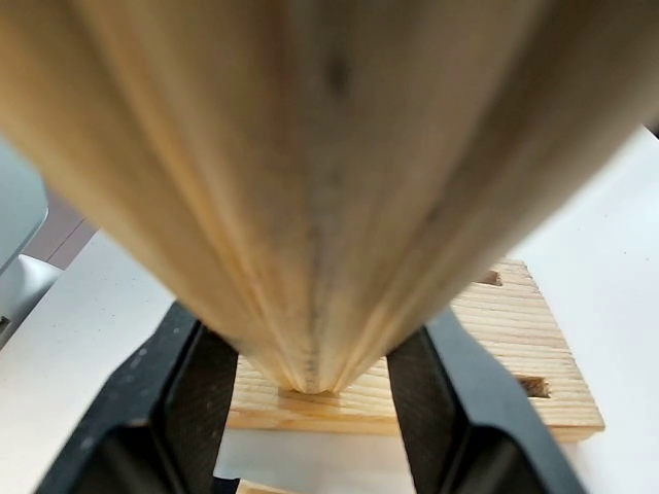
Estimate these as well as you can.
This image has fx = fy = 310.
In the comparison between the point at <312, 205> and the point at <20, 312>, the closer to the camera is the point at <312, 205>.
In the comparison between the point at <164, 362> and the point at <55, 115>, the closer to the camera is the point at <55, 115>.
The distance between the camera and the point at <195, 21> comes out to 0.029 m.
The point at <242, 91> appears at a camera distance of 0.032 m.
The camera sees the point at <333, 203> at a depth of 0.040 m.
